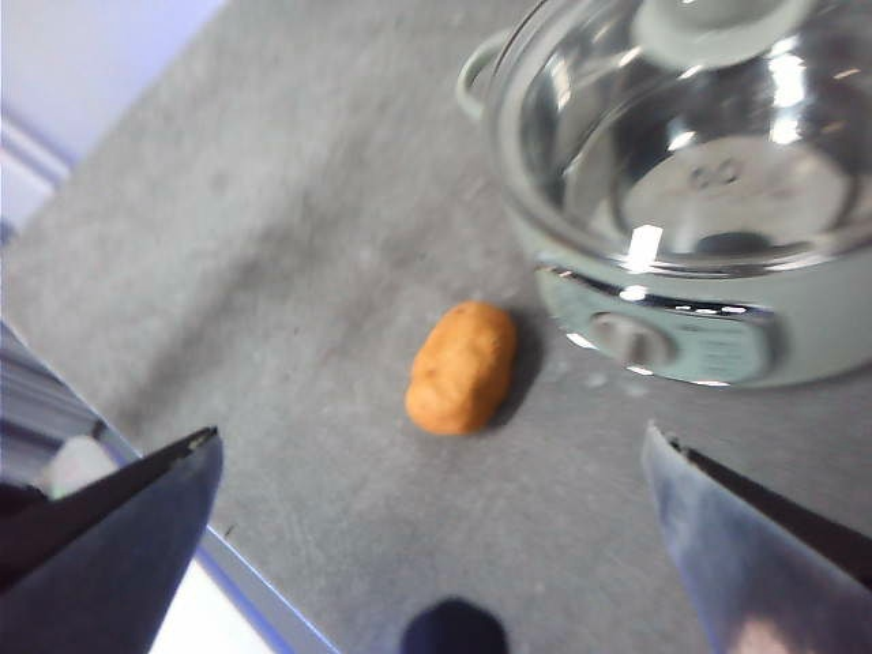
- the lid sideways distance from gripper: right by 15 cm
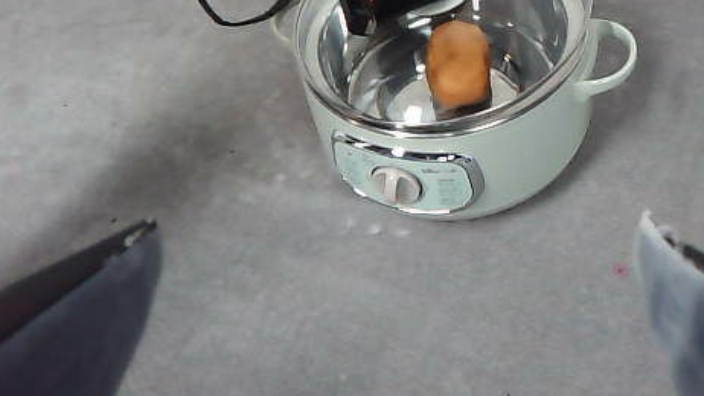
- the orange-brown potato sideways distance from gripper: right by 4 cm
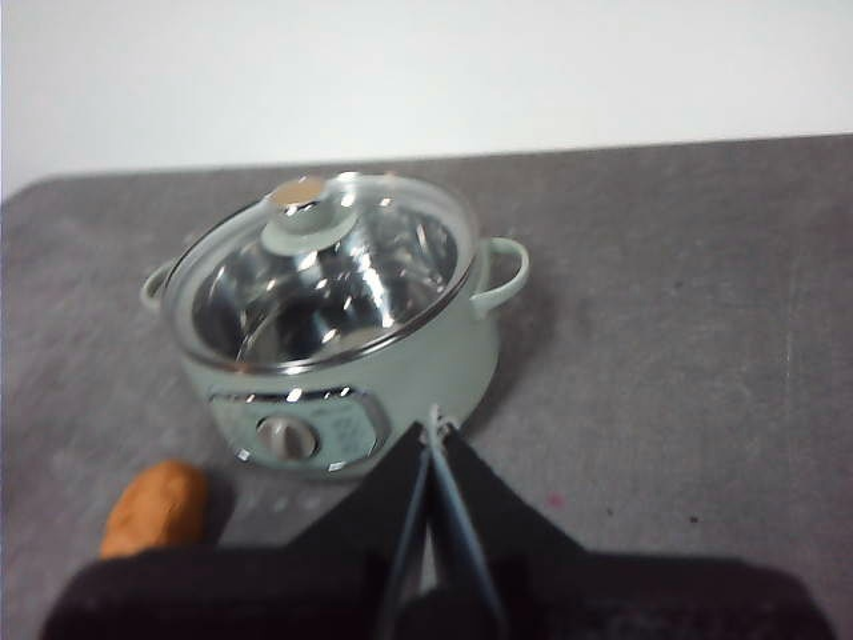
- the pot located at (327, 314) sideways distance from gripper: left by 10 cm
